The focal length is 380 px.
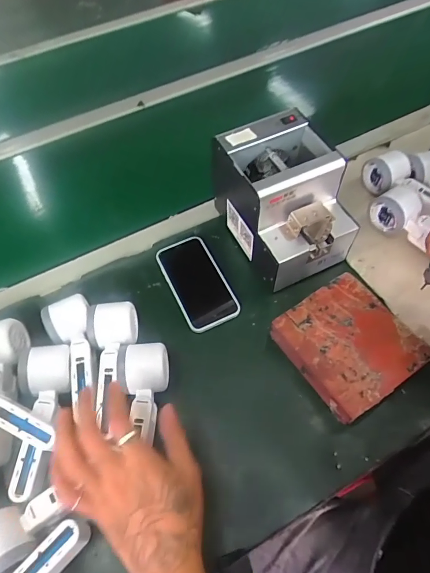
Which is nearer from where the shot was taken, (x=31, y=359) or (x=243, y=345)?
(x=31, y=359)

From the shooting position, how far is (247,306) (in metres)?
0.523

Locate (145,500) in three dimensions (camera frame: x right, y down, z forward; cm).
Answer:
(-5.7, 17.6, 31.5)

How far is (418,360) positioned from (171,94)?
0.669 m

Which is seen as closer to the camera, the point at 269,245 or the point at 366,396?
the point at 366,396

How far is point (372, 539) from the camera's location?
497 millimetres

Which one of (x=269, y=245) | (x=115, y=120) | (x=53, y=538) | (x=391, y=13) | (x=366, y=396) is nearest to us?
(x=53, y=538)

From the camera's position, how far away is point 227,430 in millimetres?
446

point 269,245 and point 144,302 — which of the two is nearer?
point 269,245

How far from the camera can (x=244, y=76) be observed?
0.858 m

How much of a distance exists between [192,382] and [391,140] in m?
0.552

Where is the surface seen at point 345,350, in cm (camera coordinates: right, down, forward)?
(15.4, 7.6, 45.1)

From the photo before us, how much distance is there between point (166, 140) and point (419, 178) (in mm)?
535

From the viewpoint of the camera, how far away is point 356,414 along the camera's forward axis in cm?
41.3

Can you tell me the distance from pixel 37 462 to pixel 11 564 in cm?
8.5

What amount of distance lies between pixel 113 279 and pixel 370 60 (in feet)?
3.236

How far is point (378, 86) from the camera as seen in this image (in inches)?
46.39

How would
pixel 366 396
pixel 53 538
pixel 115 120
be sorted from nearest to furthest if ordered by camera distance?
pixel 53 538
pixel 366 396
pixel 115 120

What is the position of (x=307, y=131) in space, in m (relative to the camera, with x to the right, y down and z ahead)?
(0.122, -0.203, 0.502)

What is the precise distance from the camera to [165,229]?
23.67 inches

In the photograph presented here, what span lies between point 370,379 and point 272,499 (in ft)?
0.557

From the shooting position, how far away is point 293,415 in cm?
45.3

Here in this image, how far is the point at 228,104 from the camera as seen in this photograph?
89.1cm
